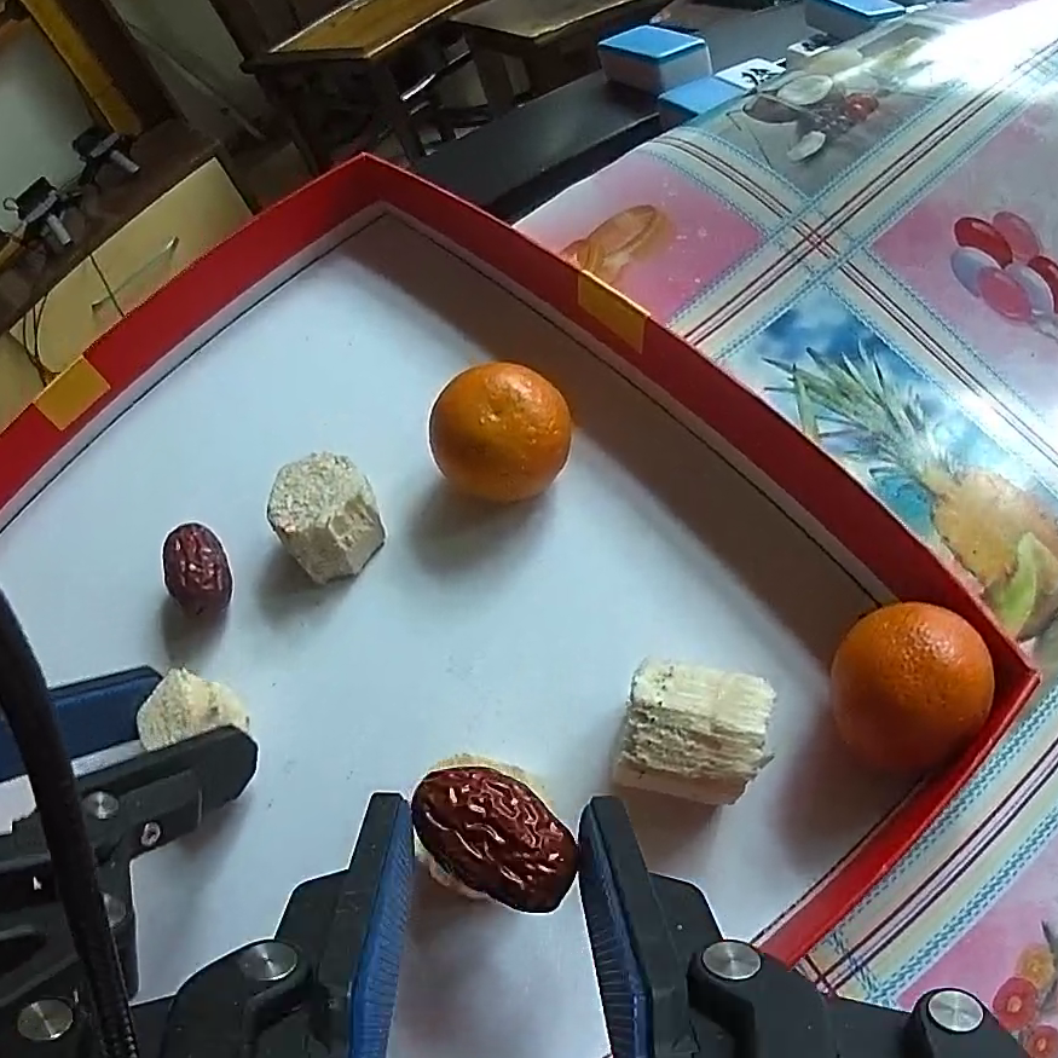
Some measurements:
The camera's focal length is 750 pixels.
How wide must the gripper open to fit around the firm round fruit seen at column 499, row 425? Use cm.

Width-wise, the firm round fruit seen at column 499, row 425 comes in at 3.3 centimetres.

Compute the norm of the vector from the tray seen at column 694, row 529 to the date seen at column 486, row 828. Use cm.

The straight-line distance between the tray seen at column 694, row 529 and the date seen at column 486, row 828 is 9.5 centimetres.

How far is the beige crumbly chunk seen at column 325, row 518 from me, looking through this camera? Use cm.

The depth at the beige crumbly chunk seen at column 325, row 518 is 17.3 centimetres.

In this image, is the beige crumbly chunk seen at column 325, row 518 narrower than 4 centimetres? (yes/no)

Yes

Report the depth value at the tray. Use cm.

The tray appears at a camera distance of 17.3 centimetres.

